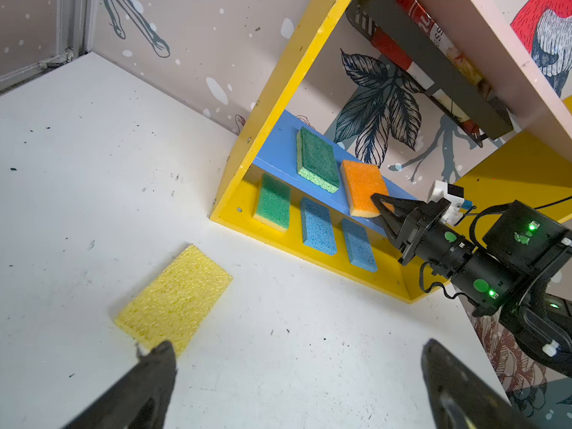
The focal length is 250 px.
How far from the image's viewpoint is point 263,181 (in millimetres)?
511

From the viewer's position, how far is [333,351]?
0.41 metres

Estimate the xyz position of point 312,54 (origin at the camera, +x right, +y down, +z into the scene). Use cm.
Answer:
(2.9, -15.8, 25.8)

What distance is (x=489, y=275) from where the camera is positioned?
0.29m

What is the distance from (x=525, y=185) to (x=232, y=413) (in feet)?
2.02

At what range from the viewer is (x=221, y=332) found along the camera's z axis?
0.33 meters

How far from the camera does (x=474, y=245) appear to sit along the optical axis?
323mm

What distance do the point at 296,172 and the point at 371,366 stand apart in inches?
13.15

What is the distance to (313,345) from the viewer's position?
389 millimetres

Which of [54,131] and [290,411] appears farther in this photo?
[54,131]

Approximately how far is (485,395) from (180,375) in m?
0.30

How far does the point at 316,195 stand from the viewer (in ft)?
1.25

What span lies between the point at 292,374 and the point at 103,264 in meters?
0.27

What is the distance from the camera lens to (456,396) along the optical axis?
2.90 inches

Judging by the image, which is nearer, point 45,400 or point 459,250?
point 45,400

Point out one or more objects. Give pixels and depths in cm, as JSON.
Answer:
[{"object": "orange-and-yellow sponge", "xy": [363, 185], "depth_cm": 43.0}, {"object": "yellow sponge", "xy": [174, 299], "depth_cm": 30.5}]

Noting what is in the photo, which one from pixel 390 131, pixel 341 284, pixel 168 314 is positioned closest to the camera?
pixel 168 314

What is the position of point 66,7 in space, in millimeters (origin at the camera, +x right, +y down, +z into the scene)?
(-403, -356, 469)
